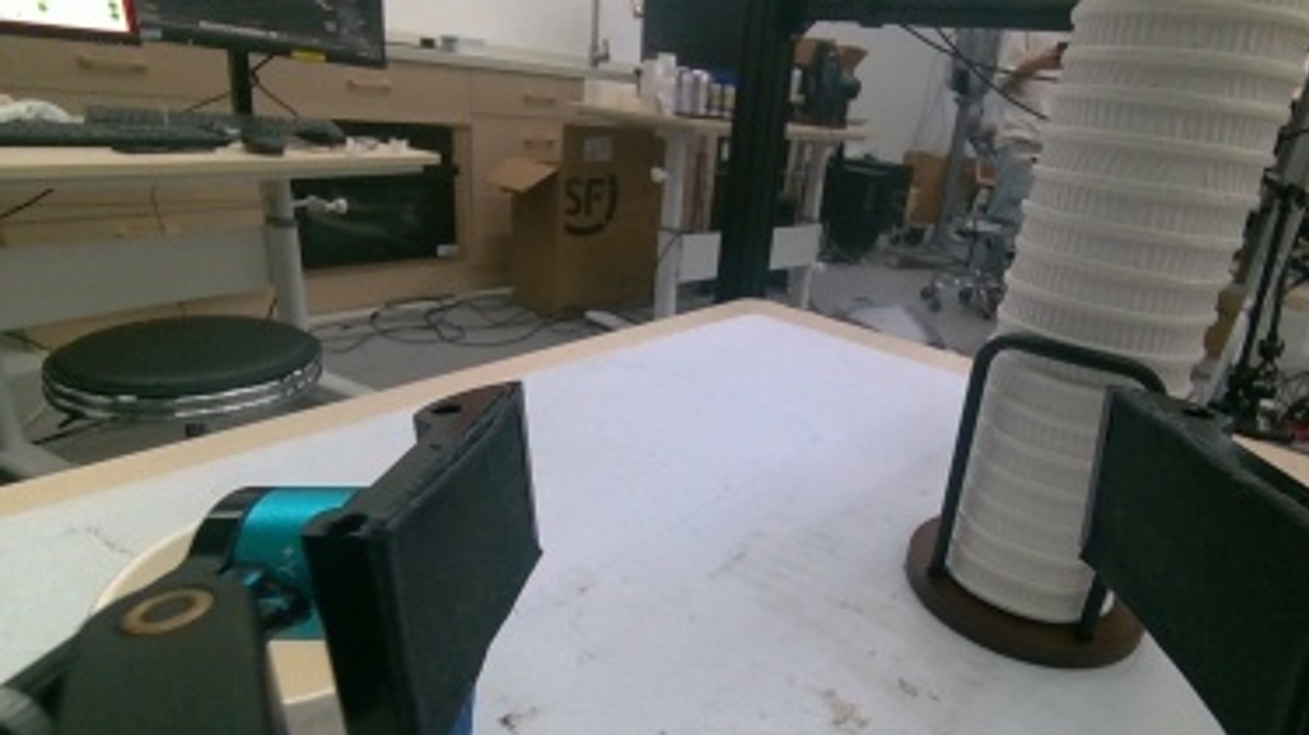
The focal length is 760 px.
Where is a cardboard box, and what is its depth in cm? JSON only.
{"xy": [586, 215], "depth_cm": 258.7}
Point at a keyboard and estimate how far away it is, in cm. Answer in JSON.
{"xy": [197, 138], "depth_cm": 131.2}
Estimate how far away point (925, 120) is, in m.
4.34
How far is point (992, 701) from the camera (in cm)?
28.6
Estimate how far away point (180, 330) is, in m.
1.11
